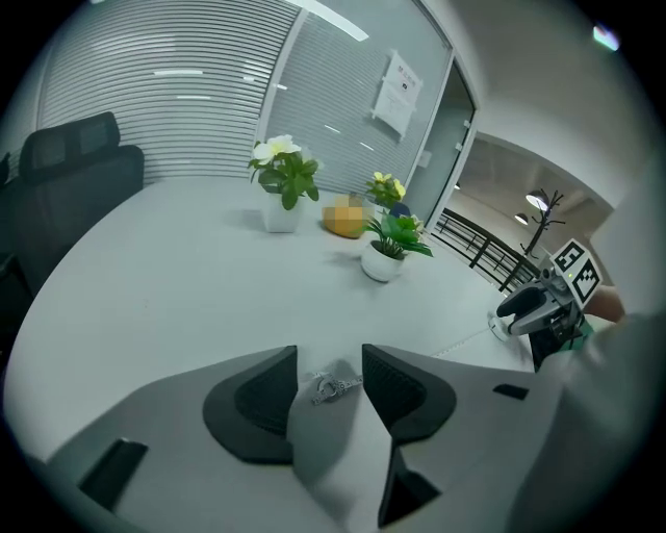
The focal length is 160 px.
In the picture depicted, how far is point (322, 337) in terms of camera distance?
0.125m

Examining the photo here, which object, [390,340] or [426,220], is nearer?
[390,340]

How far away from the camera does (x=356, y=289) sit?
0.192 m

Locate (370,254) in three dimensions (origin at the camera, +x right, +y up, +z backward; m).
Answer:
(0.053, 0.020, -0.207)

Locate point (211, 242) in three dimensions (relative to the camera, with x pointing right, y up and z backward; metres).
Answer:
(-0.165, 0.038, -0.185)

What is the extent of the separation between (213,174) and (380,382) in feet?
2.613

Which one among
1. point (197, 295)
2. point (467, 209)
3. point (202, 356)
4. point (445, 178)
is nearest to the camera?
point (202, 356)

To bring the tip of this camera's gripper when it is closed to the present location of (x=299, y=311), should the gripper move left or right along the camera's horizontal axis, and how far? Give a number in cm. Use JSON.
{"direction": "left", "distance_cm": 3.8}

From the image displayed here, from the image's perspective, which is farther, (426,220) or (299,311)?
(426,220)

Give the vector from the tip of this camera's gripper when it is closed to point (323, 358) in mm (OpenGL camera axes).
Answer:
(-14, -14, -1)

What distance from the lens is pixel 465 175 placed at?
220.6cm

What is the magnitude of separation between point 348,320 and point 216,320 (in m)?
0.117

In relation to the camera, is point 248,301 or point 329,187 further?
point 329,187

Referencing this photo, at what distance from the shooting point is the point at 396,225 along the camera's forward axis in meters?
0.196

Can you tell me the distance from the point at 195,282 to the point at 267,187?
0.157 m

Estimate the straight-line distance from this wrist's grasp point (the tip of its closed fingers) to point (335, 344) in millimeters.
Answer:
17

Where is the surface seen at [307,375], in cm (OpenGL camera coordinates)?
(-1.7, -7.3, -9.7)

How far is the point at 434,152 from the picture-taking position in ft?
4.891

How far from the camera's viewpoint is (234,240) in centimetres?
20.2

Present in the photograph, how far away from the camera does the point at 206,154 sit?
431 millimetres

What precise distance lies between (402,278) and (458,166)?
2225mm

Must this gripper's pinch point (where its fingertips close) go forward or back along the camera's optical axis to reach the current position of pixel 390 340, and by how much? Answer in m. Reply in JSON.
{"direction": "forward", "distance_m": 0.030}

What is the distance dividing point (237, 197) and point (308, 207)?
7.84 inches

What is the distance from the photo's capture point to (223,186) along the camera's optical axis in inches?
16.16

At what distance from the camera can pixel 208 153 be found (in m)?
0.434

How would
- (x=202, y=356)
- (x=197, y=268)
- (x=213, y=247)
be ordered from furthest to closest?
(x=213, y=247) > (x=197, y=268) > (x=202, y=356)

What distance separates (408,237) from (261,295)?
17.5 cm
